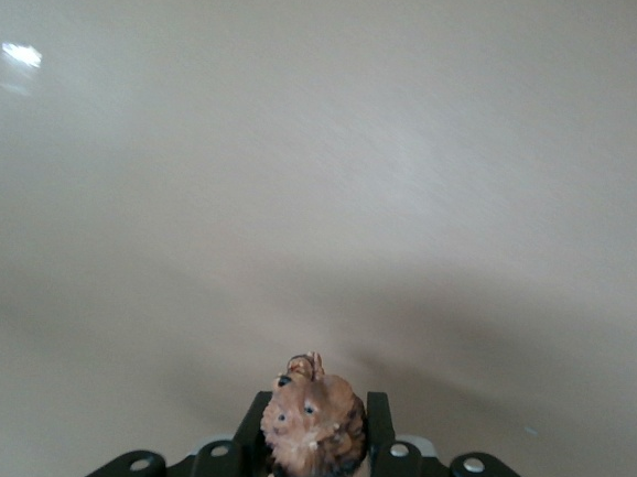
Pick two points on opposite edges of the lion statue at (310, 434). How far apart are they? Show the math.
Physical size: about 3.1 cm
Edges: (263, 434), (366, 434)
Size in pixels = 366 - 263 = 103 px
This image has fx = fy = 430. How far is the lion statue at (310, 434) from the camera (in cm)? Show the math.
Depth = focal length * physical size / size in pixels = 430 * 3.1 / 103 = 12.9 cm
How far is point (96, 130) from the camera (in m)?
0.28
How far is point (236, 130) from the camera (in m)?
0.26
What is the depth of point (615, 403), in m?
0.23
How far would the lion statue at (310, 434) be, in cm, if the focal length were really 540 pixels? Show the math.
Depth = focal length * physical size / size in pixels = 540 * 3.1 / 103 = 16.3 cm
